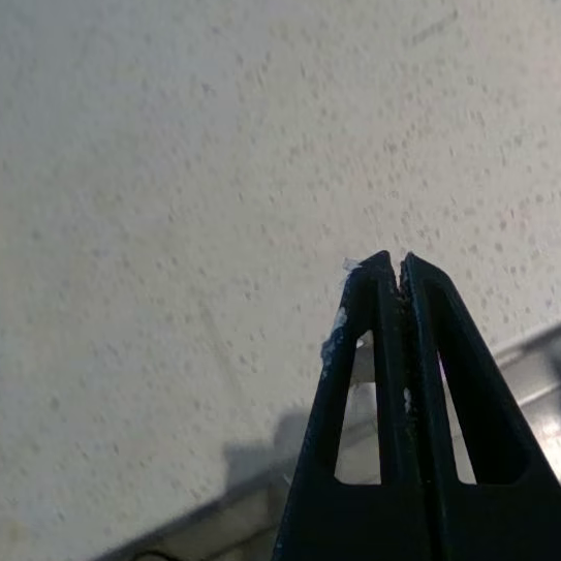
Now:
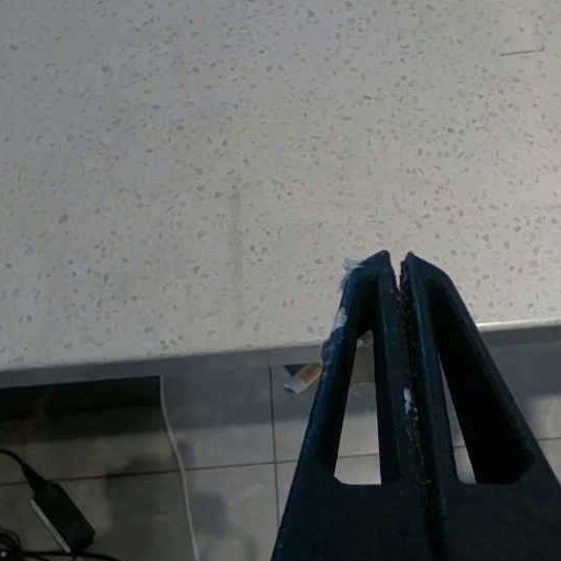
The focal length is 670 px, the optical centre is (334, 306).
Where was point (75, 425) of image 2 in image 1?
hidden
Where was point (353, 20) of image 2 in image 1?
[249, 75]
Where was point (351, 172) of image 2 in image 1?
[309, 237]
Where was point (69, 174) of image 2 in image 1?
[42, 356]
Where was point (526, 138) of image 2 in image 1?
[475, 121]
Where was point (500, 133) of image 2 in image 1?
[445, 128]
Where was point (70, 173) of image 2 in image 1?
[43, 354]
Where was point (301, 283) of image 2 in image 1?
[304, 376]
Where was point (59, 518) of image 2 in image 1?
out of view
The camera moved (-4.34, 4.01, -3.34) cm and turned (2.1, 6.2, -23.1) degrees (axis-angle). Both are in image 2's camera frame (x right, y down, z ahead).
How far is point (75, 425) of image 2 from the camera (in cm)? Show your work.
Same point in image 1: hidden, so can't triangulate
Estimated depth ≈ 123.3 cm
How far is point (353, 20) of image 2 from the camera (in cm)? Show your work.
Same point in image 1: (249, 75)
Lens distortion: small
Corrected for the turn = (249, 75) rotated by (-2.1, -6.2, 23.1) degrees = (271, 70)
Parallax in x = 271 - 353 = -82 px
Pixels from centre = 271 - 334 = -63 px
Depth = (focal length * move right - pixels from centre * move ahead) / parallax = (670 * (-4.34) - (-63) * (-3.34)) / (-82) = (-2907.8 - 210.42) / (-82) = -3118.22 / (-82) = 38.0 cm
